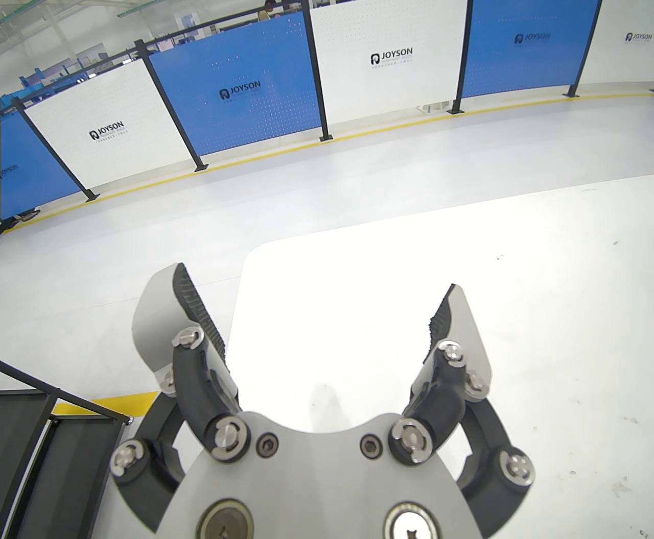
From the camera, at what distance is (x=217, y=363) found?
90 mm

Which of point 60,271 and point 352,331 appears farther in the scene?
point 60,271

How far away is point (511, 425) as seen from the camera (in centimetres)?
20.8

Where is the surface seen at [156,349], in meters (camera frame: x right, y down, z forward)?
(-0.062, 0.028, 0.090)

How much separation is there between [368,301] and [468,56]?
3183 millimetres

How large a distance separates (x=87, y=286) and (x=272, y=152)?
6.557 ft

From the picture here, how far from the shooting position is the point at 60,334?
1.345 metres

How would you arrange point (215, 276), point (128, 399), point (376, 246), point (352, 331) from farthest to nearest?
point (215, 276) → point (128, 399) → point (376, 246) → point (352, 331)

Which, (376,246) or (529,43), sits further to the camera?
(529,43)

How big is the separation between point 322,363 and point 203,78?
8.954 feet

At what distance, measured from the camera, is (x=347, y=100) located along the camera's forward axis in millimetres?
2347

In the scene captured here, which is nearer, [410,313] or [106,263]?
[410,313]

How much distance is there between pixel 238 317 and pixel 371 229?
25.6 centimetres

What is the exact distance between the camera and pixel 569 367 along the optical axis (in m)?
0.229

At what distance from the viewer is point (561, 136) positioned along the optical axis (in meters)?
1.871

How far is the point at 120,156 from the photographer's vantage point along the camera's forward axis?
7.737ft

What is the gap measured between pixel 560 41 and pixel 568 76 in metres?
0.399

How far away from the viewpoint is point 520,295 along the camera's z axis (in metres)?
0.292

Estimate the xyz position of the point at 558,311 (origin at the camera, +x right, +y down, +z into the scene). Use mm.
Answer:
(280, 42, 269)

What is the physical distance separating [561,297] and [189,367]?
39.2 cm

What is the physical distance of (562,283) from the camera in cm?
29.1

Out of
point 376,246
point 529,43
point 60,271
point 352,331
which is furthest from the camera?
point 529,43

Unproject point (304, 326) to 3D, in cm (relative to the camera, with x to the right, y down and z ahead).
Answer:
(-1.8, 6.5, 31.5)
